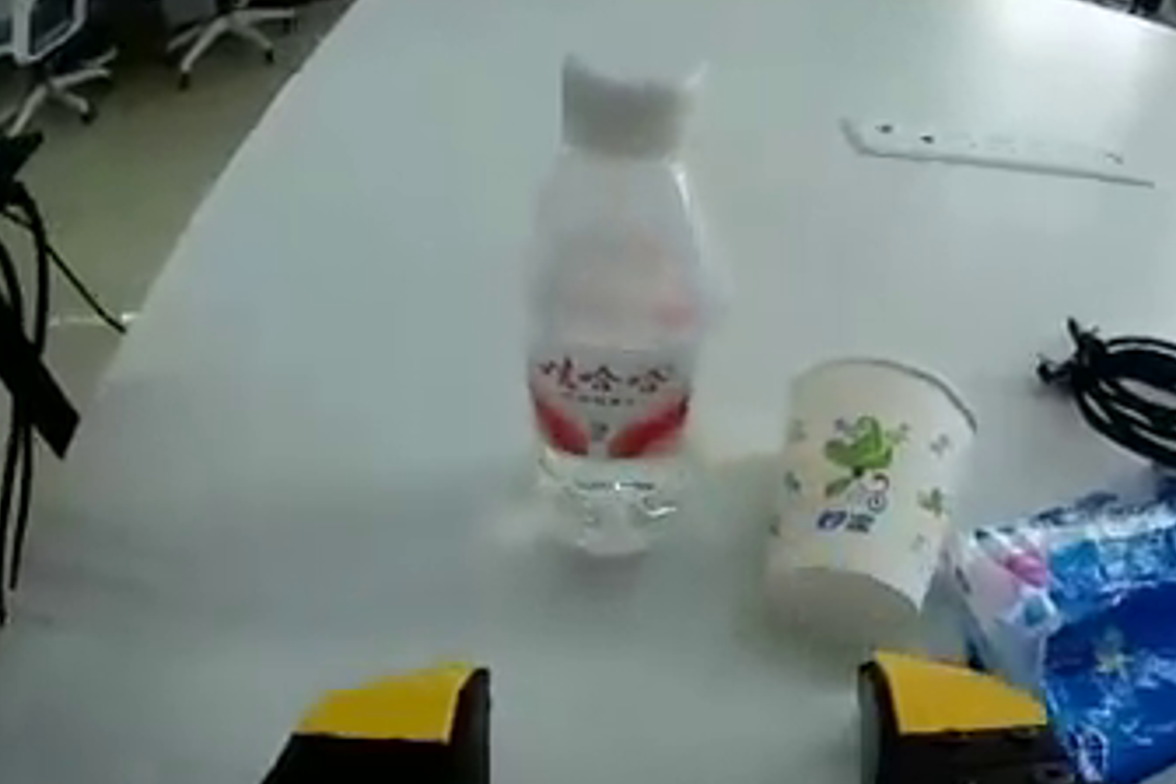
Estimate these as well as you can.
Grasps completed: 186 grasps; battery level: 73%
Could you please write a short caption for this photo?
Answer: A gripper faces several everyday items on a pale tabletop in a room with office chairs.
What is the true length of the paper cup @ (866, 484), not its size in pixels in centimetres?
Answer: 9.5 cm
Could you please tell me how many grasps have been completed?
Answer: 186 grasps have been completed.
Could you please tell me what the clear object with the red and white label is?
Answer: It is a plastic bottle.
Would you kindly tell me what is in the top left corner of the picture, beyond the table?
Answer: Those are office chairs with white wheeled bases.
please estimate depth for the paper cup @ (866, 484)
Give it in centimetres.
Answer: 22.6 cm
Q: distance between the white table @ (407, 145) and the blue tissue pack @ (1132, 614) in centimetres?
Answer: 48.0 cm
